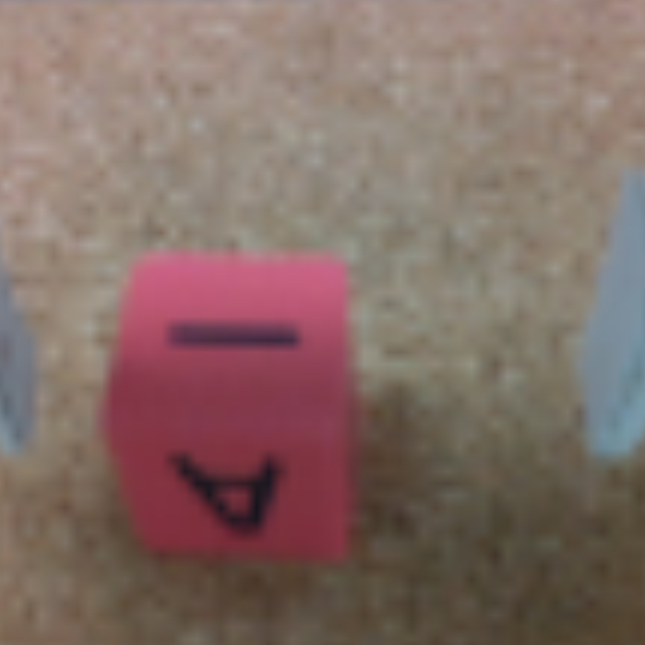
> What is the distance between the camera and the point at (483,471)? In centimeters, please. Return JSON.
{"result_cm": 21.3}
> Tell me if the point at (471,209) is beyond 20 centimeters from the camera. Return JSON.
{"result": true}
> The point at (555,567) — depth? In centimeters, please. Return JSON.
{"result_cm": 20.0}
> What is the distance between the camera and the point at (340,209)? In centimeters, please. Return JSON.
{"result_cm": 25.7}
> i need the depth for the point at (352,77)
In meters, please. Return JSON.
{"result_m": 0.284}
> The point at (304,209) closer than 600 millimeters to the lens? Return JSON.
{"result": true}
